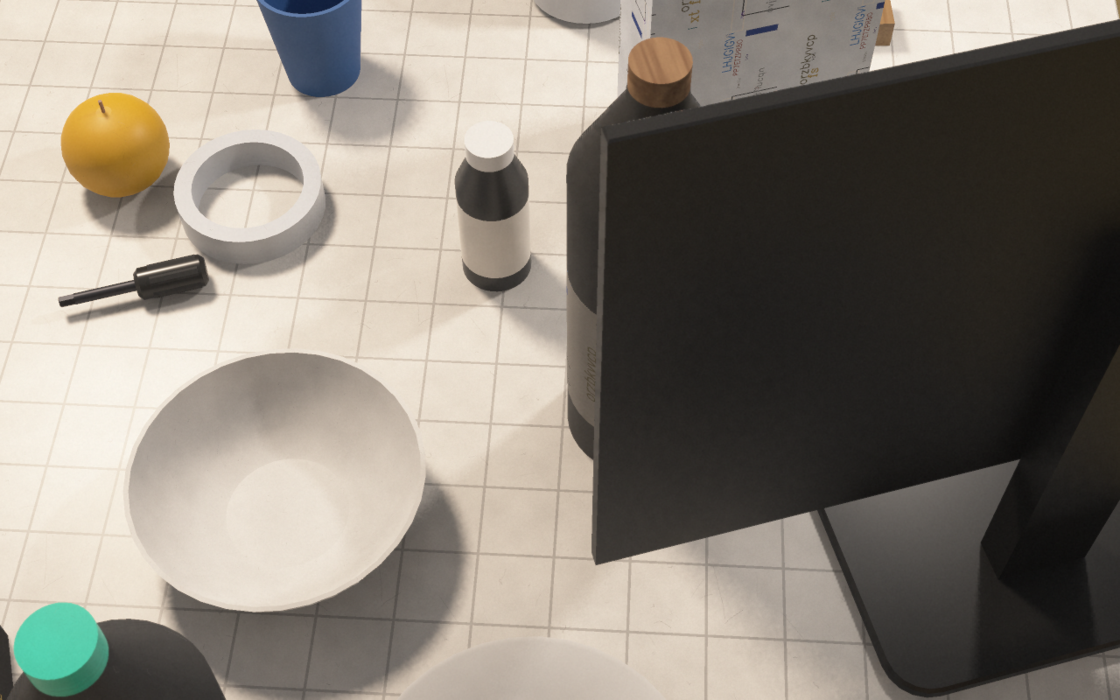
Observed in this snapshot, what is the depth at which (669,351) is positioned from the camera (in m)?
0.655

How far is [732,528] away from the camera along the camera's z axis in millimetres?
813

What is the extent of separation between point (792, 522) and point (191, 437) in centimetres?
36.6

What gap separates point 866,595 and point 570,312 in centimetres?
23.8

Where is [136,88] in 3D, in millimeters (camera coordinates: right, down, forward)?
(-310, -191, 1138)

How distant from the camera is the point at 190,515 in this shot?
0.926 m

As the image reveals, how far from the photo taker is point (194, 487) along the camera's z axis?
3.072 feet

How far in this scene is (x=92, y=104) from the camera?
1.042 metres

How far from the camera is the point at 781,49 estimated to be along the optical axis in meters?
1.018

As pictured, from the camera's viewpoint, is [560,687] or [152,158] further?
[152,158]

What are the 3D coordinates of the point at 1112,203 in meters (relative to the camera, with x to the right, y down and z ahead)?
(0.232, -0.062, 0.654)

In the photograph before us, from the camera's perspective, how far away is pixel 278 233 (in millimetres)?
1031

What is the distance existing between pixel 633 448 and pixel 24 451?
445mm

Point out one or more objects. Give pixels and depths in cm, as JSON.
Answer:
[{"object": "bottle", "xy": [493, 209], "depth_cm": 96.2}]

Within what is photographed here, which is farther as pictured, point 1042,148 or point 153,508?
point 153,508

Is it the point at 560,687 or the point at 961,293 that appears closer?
the point at 961,293

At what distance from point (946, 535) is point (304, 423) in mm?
394

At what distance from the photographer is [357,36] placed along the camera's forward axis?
1104 mm
